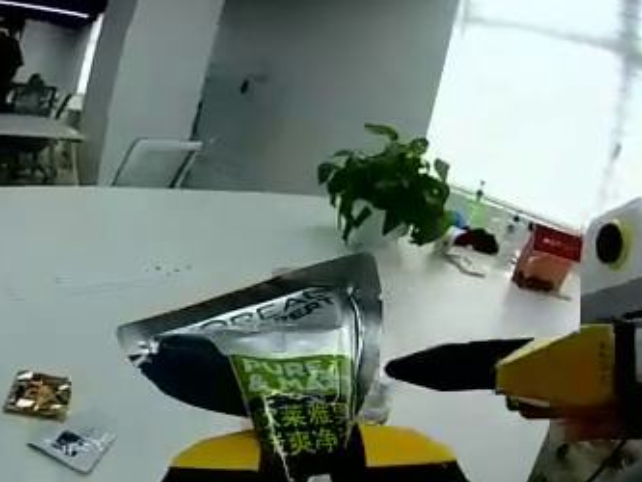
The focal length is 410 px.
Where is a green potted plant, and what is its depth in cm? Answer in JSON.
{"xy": [394, 182], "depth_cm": 100.2}
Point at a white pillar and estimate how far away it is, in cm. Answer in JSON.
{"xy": [159, 29], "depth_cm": 251.1}
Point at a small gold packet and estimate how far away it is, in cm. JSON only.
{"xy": [39, 394], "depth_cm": 30.3}
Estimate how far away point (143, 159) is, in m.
1.22
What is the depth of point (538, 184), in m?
2.19
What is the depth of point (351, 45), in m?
2.82
